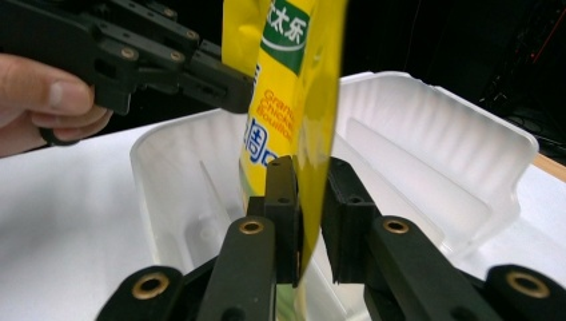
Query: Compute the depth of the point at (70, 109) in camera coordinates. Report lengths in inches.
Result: I'd estimate 5.5 in.
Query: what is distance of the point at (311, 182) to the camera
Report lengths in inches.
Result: Its depth is about 3.0 in.
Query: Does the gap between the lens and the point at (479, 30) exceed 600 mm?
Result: yes
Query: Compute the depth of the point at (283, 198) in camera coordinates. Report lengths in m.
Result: 0.079 m or so.
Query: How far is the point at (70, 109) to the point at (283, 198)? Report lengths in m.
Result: About 0.124 m, straight-line.
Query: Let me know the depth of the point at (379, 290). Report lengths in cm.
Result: Around 7.2 cm.
